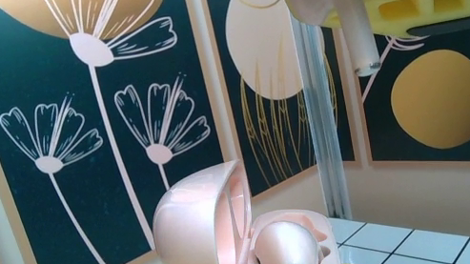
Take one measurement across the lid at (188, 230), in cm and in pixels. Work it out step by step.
Actual size ≈ 2.1 cm
Endpoints: (153, 230), (249, 230)
Size in pixels = 249 - 153 = 96 px
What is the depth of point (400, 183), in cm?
77.7
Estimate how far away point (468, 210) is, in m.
0.696
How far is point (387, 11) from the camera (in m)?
0.099
